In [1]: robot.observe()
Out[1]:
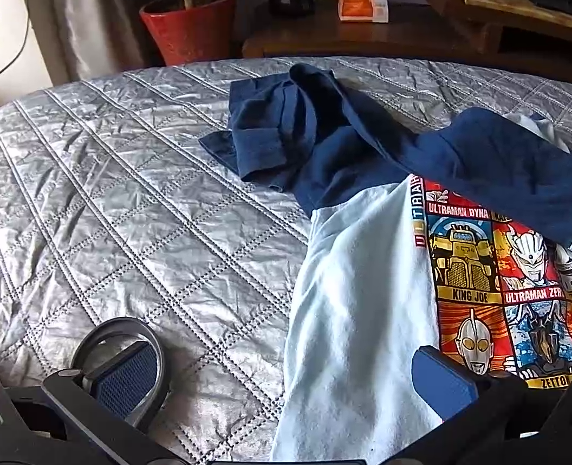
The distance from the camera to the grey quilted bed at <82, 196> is 0.356 meters.
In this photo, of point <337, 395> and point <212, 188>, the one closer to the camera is point <337, 395>.
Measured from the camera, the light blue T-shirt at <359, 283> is 0.259 meters away.
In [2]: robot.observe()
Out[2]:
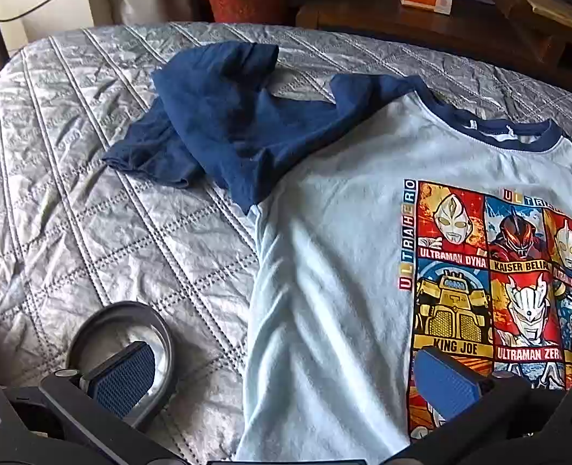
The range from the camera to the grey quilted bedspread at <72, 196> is 0.289 meters.
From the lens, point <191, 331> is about 0.226 meters away.
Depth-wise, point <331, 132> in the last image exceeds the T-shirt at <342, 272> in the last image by 0.057 meters.
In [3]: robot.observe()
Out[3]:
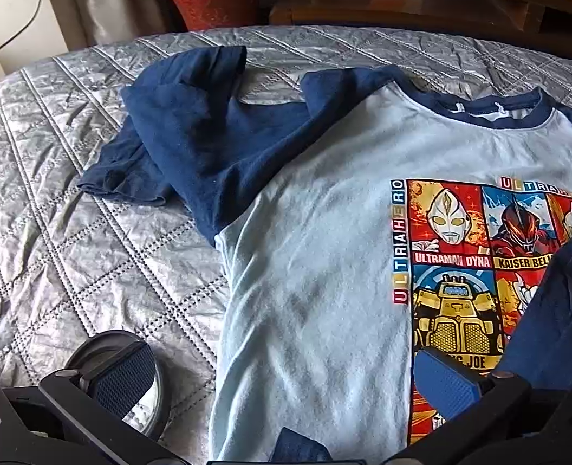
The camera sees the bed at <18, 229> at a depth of 0.277 meters.
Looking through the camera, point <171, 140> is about 0.296 meters away.
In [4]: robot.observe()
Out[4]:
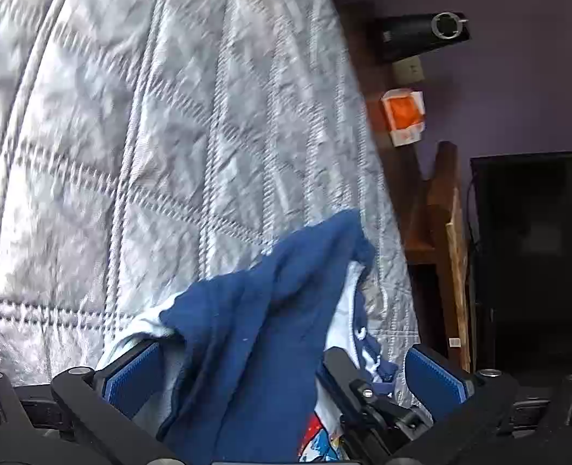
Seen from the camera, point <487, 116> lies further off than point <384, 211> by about 0.669 meters.
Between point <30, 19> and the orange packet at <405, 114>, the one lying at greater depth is the orange packet at <405, 114>.
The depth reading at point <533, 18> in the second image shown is 0.700 meters.
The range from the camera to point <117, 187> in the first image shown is 0.360 meters.
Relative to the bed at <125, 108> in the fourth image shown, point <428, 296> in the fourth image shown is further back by 0.926 meters.
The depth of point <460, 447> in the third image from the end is 0.062 meters.
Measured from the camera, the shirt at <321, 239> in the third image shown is 0.252 meters away.
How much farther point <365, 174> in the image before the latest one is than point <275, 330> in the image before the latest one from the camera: 0.065 meters.
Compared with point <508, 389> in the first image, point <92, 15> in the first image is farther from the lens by 0.798 meters.
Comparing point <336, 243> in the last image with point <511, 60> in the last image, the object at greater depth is point <511, 60> in the last image.
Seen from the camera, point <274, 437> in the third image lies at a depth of 0.180 meters.
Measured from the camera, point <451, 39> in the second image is 0.793 meters away.
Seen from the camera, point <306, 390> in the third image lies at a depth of 0.193 meters.
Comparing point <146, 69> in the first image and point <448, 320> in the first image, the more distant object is point <146, 69> in the first image.
